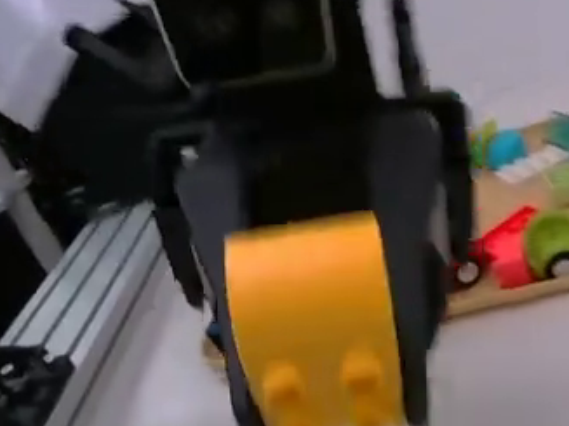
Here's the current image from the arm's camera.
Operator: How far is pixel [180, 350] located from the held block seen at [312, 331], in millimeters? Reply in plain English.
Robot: As the crow flies, pixel [180, 350] to the held block seen at [312, 331] is 492 mm.
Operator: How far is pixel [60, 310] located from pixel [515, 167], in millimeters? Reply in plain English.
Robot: As the crow flies, pixel [60, 310] to pixel [515, 167] is 468 mm.
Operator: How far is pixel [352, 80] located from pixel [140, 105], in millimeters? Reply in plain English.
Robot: As the crow flies, pixel [352, 80] to pixel [140, 105] is 106 mm.
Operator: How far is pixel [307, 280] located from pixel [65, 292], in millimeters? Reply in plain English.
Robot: As the crow flies, pixel [307, 280] to pixel [65, 292] is 638 mm.
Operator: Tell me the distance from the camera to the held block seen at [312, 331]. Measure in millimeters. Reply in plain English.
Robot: From the lens, the held block seen at [312, 331] is about 136 mm away.
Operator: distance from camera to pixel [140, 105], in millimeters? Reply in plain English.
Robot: From the viewpoint of this photo, pixel [140, 105] is 282 mm away.
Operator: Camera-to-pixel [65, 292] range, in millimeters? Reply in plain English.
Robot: Pixel [65, 292] has a depth from the camera of 728 mm.
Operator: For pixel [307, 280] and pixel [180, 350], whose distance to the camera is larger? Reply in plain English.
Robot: Measured from the camera, the farther of pixel [307, 280] and pixel [180, 350] is pixel [180, 350].
